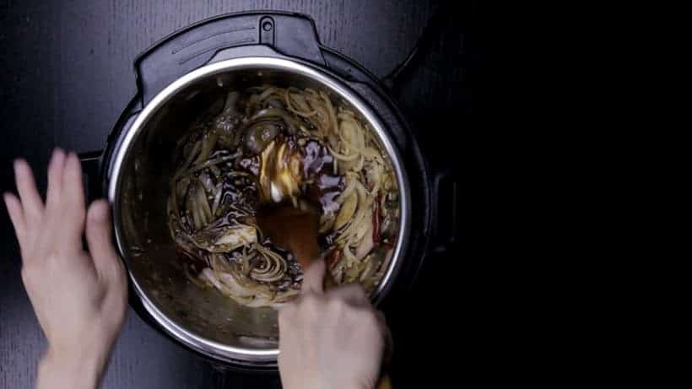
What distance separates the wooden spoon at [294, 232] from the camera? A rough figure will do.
About 72 cm
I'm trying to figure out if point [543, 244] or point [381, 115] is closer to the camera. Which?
Point [381, 115]
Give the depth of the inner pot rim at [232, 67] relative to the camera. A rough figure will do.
About 65 cm
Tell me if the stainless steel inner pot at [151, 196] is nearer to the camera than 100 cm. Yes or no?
Yes
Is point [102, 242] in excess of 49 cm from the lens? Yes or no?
Yes
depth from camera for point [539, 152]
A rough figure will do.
About 78 cm
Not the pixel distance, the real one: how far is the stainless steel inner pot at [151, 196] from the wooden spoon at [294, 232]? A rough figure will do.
About 12 cm
